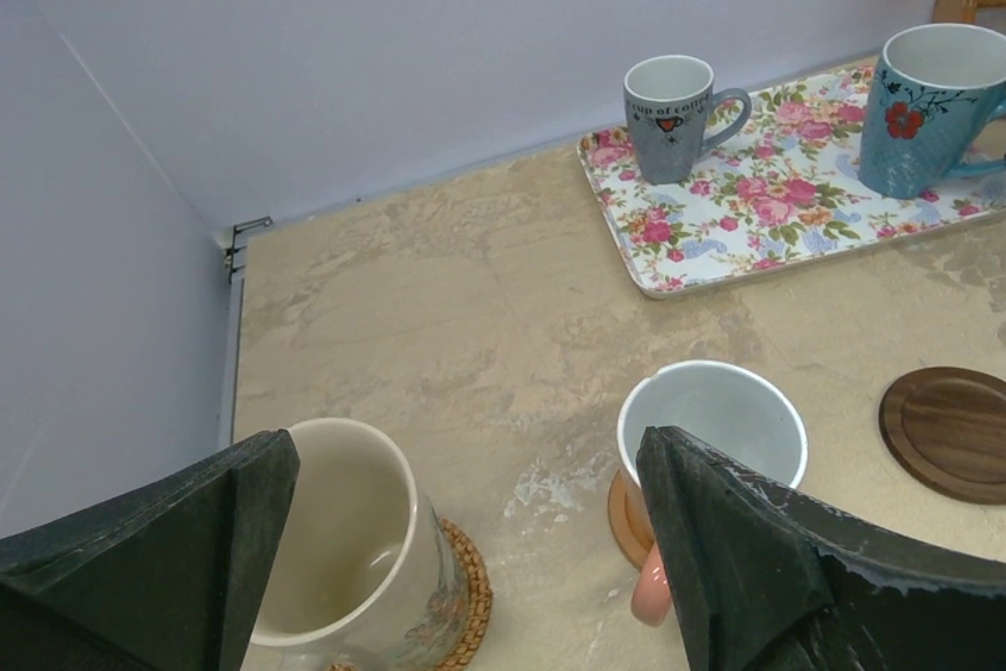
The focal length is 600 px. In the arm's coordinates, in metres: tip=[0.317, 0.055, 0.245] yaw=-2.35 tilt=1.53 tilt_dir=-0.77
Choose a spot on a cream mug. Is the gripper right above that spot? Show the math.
Cream mug: pixel (350, 530)
Where the gripper would land: (567, 659)
Gap right in the picture ≈ -0.109 m
Gap up in the picture ≈ 0.056 m
Picture right, in the arm's axes = (cos(yaw), sin(yaw)) = (cos(-2.35), sin(-2.35)) = (-0.703, -0.711)
Picture up, in the arm's axes = (-sin(yaw), cos(yaw)) = (0.711, -0.703)
Move = gap right × picture right + gap up × picture up = -0.109 × (-0.703, -0.711) + 0.056 × (0.711, -0.703) = (0.116, 0.038) m
Target = tip + move = (0.317, 0.055) + (0.116, 0.038) = (0.433, 0.093) m
Length of the move = √(0.116² + 0.038²) = 0.122 m
Lined up (within 0.02 m)? 0.122 ≥ 0.02, so no
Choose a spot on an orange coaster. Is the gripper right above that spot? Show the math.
Orange coaster: pixel (633, 541)
Where the gripper would land: (567, 659)
Gap right in the picture ≈ 0.043 m
Gap up in the picture ≈ 0.058 m
Picture right, in the arm's axes = (cos(yaw), sin(yaw)) = (cos(-2.35), sin(-2.35)) = (-0.703, -0.711)
Picture up, in the arm's axes = (-sin(yaw), cos(yaw)) = (0.711, -0.703)
Move = gap right × picture right + gap up × picture up = 0.043 × (-0.703, -0.711) + 0.058 × (0.711, -0.703) = (0.011, -0.071) m
Target = tip + move = (0.317, 0.055) + (0.011, -0.071) = (0.328, -0.016) m
Length of the move = √(0.011² + (-0.071)²) = 0.072 m
Lined up (within 0.02 m)? 0.072 ≥ 0.02, so no
